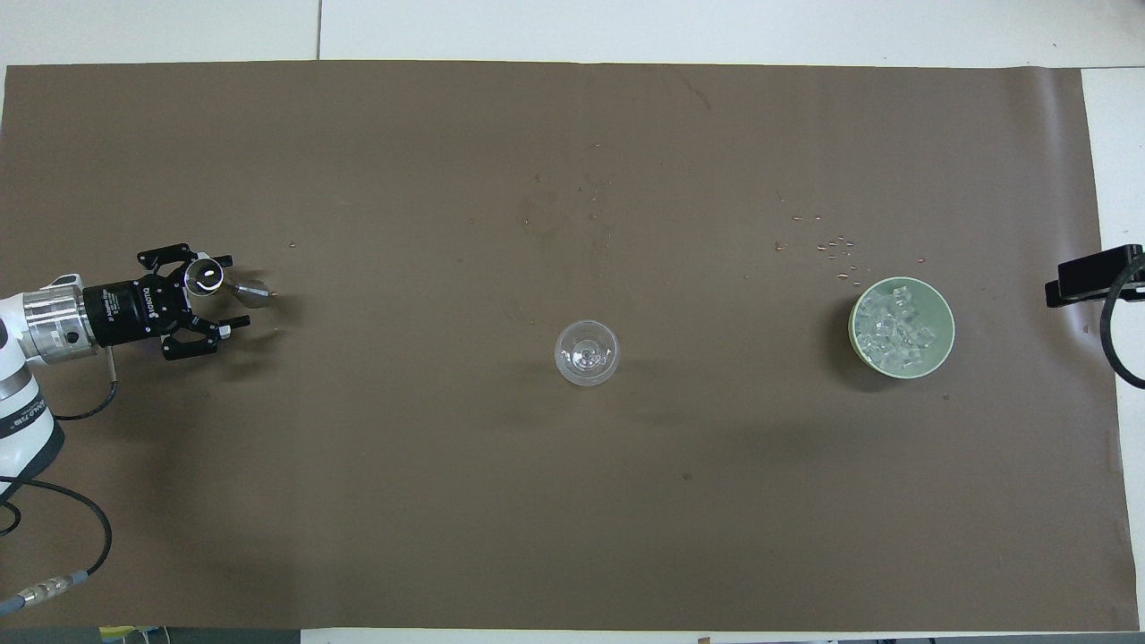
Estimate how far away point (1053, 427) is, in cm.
84.4
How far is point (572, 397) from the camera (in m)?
0.846
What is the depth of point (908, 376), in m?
0.826
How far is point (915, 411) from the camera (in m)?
0.843
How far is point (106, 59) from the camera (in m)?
0.914
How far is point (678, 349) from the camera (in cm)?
85.1
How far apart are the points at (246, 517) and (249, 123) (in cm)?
55.3
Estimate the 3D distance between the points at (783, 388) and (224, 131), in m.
0.877
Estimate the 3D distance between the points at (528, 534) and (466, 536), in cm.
8.3
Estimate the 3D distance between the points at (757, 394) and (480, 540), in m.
0.424
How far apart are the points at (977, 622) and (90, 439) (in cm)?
122.1
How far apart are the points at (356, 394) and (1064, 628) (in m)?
0.998
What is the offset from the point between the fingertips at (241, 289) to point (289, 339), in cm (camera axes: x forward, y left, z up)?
3.0, -4.9, -6.8
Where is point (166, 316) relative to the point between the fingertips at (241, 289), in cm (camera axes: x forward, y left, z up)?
-5.9, 6.1, -3.6
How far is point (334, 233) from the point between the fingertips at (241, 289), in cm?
14.2
